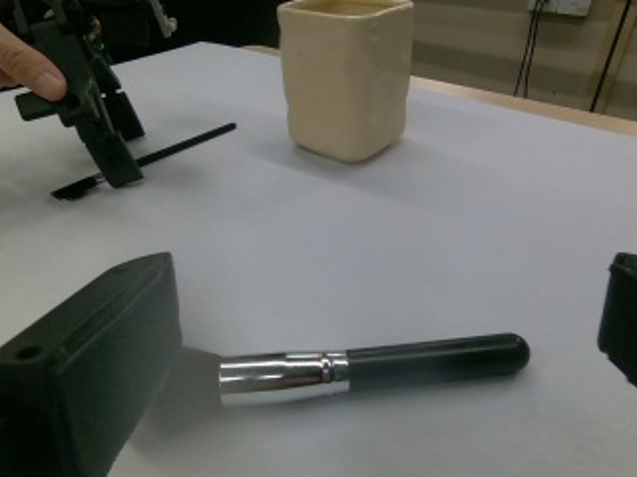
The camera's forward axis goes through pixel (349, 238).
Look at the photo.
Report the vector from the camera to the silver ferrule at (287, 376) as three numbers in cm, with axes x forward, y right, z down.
(17.3, -2.5, 5.6)
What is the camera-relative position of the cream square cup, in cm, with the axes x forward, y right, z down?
(28.0, -0.3, -13.1)
